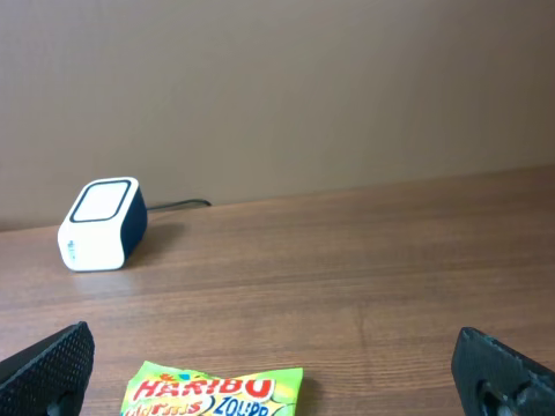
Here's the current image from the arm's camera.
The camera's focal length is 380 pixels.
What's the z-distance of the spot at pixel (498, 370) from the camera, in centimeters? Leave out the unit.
7.7

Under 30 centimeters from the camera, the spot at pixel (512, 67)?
No

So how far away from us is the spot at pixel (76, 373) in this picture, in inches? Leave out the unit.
3.4

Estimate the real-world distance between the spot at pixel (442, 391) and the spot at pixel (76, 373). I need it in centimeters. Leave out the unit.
27.4

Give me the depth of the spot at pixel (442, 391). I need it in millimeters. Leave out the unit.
279

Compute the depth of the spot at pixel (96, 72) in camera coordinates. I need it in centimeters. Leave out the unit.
55.3

